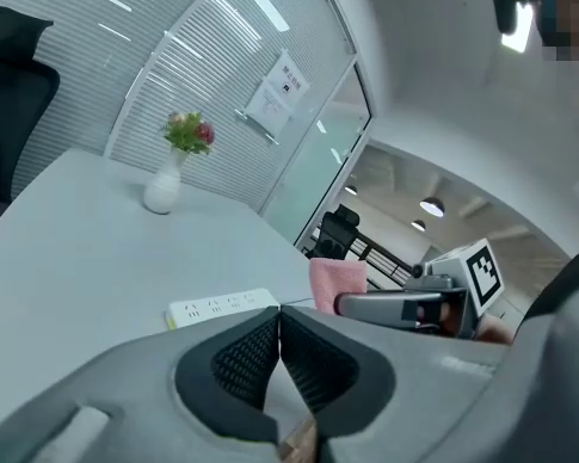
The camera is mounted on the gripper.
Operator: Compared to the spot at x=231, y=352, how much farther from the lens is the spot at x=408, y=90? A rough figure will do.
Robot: 186cm
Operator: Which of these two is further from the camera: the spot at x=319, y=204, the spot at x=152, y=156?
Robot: The spot at x=319, y=204
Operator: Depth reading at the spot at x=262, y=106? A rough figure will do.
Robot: 95cm
